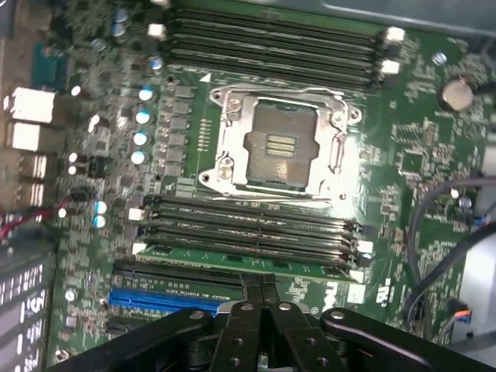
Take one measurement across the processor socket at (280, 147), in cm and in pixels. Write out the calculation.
Physical size ≈ 7.2 cm
Edges: (278, 195), (283, 89)
Size in the image = √((283 − 278)² + (195 − 89)²) = 106 px
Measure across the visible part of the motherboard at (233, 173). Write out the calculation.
Physical size ≈ 29.9 cm
Edges: (53, 183), (481, 160)
Size in the image = √((481 − 53)² + (183 − 160)²) = 429 px
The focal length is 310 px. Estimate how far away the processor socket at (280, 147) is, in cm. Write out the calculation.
Depth = focal length × physical size ÷ size in the image = 310 × 7.2 ÷ 106 = 21.1 cm
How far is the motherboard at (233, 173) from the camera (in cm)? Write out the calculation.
Depth = focal length × physical size ÷ size in the image = 310 × 29.9 ÷ 429 = 21.6 cm
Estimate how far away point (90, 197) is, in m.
0.21
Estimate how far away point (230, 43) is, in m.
0.20
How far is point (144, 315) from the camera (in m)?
0.21
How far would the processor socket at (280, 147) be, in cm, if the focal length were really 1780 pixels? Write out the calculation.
Depth = focal length × physical size ÷ size in the image = 1780 × 7.2 ÷ 106 = 120.9 cm
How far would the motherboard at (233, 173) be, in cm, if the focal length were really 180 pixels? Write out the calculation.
Depth = focal length × physical size ÷ size in the image = 180 × 29.9 ÷ 429 = 12.5 cm
